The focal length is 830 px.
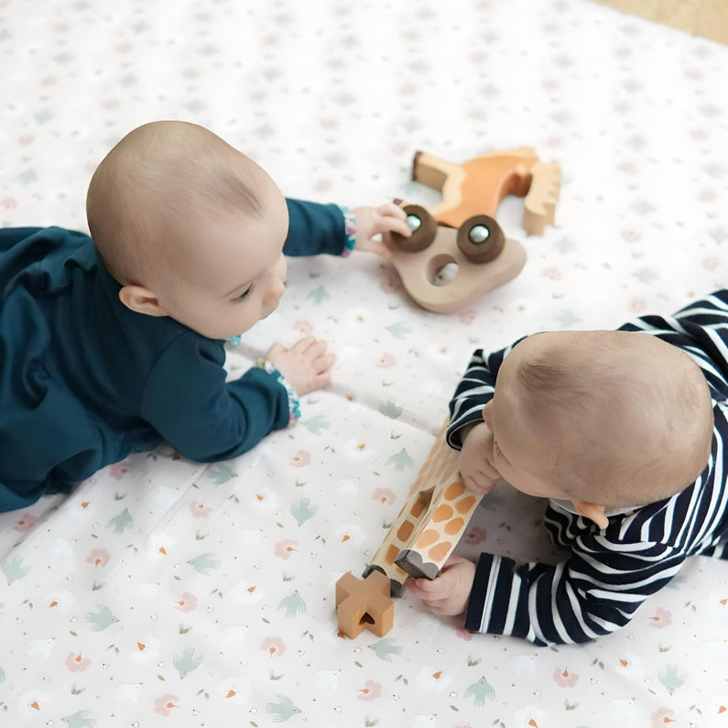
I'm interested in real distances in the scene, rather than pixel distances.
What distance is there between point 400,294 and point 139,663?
1.93 feet

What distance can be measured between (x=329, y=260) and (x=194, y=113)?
40 centimetres

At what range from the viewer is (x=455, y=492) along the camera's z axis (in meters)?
0.87

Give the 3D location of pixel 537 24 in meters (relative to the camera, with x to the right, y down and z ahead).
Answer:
(0.31, -0.61, 1.48)

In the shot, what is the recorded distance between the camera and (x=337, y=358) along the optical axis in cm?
111

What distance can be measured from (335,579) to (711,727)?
1.35 feet

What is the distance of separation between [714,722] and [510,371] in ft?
1.42

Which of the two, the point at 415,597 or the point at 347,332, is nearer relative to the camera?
the point at 415,597

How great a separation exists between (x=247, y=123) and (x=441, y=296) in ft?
1.62

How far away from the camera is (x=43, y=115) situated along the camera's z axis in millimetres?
1384

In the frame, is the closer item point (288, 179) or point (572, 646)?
point (572, 646)

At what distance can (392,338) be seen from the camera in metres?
1.12

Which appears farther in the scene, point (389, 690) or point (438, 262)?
point (438, 262)

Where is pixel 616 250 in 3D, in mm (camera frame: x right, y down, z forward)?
(367, -165, 1199)

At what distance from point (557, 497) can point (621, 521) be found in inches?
3.0

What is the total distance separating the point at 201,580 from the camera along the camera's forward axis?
0.92 m

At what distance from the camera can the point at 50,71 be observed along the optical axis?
4.75ft

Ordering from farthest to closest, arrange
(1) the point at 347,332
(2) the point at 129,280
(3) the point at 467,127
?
1. (3) the point at 467,127
2. (1) the point at 347,332
3. (2) the point at 129,280

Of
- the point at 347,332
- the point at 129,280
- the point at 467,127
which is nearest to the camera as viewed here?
the point at 129,280

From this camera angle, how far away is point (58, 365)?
35.9 inches

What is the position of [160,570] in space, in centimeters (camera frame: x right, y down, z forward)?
(-23, 23, 93)

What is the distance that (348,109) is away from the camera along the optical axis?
138 centimetres

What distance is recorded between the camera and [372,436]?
1.03m
